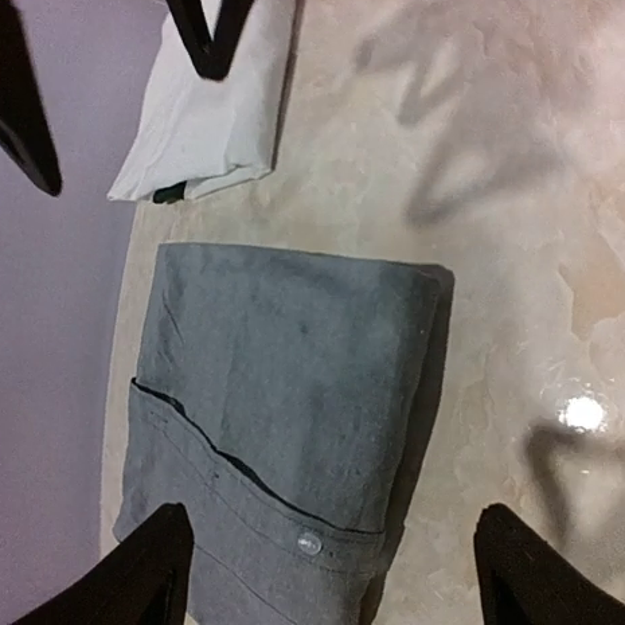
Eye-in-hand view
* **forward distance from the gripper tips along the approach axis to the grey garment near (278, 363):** 13.0 centimetres
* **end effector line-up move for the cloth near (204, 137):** 10.4 centimetres to the left and 5.7 centimetres up
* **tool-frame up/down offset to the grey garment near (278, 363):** 4.0 centimetres down
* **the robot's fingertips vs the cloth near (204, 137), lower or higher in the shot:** lower
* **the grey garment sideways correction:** 2.7 centimetres to the left
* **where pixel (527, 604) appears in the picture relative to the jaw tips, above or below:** below
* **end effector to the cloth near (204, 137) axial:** 30.5 centimetres
